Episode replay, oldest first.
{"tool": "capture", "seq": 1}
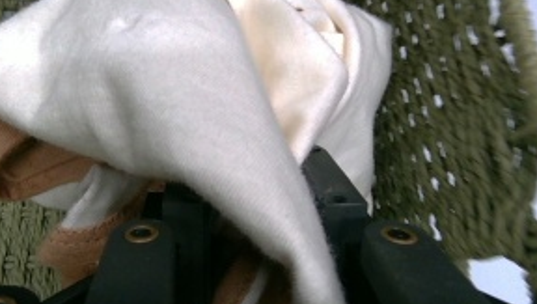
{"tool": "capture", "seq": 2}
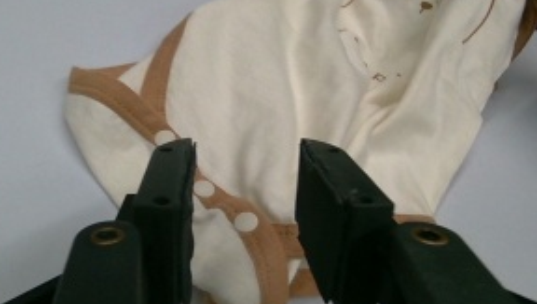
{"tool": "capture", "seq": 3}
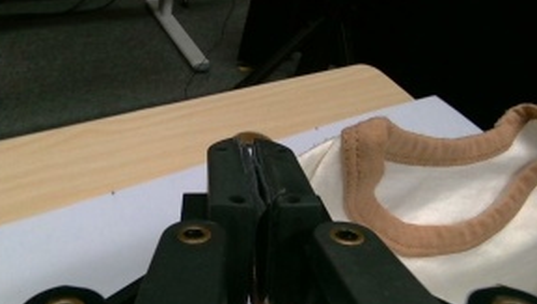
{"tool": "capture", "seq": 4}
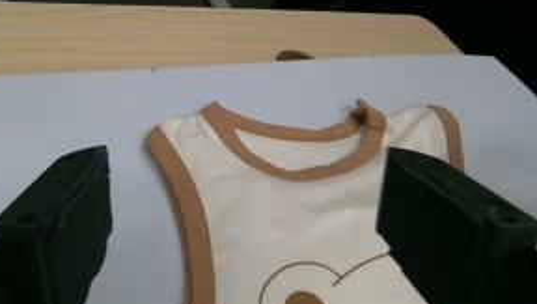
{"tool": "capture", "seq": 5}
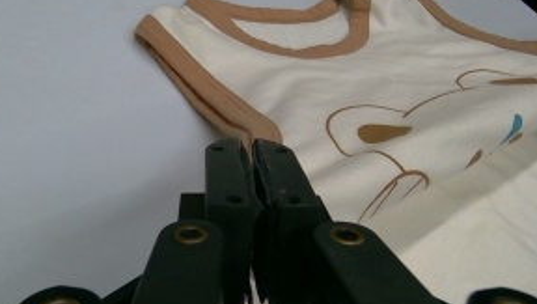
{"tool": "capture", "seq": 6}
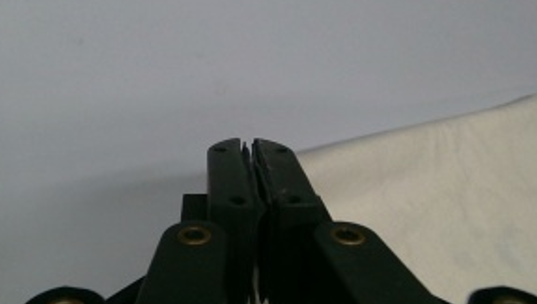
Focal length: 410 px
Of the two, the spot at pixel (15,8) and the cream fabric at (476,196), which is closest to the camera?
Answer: The spot at pixel (15,8), by the look of it.
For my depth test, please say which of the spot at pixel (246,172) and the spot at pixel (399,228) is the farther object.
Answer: The spot at pixel (399,228) is farther.
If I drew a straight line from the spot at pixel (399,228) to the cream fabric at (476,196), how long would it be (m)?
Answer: Somewhere around 0.055 meters.
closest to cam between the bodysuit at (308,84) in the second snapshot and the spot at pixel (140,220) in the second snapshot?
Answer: The spot at pixel (140,220) in the second snapshot is nearer the lens.
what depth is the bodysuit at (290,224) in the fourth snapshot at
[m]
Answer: The bodysuit at (290,224) in the fourth snapshot sits about 0.230 meters away.
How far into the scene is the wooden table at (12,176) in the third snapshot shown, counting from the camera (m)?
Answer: The wooden table at (12,176) in the third snapshot shown sits about 0.297 meters away.
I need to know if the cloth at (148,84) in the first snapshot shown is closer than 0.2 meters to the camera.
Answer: Yes
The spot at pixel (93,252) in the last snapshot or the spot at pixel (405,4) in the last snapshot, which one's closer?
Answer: I'd say the spot at pixel (93,252) in the last snapshot.
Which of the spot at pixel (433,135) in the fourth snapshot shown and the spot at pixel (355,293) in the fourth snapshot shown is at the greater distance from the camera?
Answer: I'd go with the spot at pixel (433,135) in the fourth snapshot shown.
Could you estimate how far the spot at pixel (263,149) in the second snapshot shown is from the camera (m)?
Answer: Its depth is about 0.186 meters.
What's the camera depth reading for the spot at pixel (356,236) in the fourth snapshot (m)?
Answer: About 0.244 meters.
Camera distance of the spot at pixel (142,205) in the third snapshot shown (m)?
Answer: 0.288 meters, roughly.
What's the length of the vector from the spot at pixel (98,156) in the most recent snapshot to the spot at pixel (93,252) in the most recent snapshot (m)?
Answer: Best guess: 0.037 meters.
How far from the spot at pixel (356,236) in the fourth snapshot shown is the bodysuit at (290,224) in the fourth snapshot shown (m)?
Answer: I get 0.043 meters.
